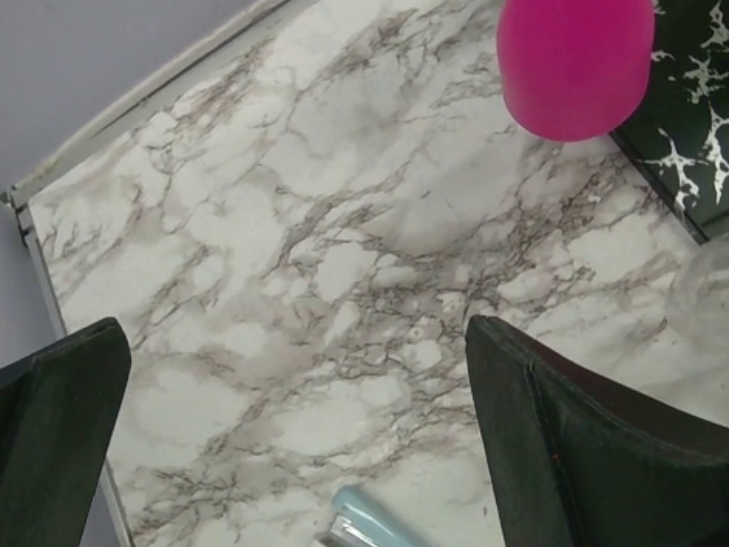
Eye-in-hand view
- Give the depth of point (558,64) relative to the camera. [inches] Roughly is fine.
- 12in.
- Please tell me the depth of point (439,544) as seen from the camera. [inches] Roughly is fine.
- 17in.
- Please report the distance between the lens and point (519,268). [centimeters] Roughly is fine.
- 47cm.
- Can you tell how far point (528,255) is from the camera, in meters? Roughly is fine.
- 0.47m.
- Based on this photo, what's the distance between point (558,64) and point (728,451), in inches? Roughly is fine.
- 11in.
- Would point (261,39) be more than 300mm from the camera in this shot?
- Yep.
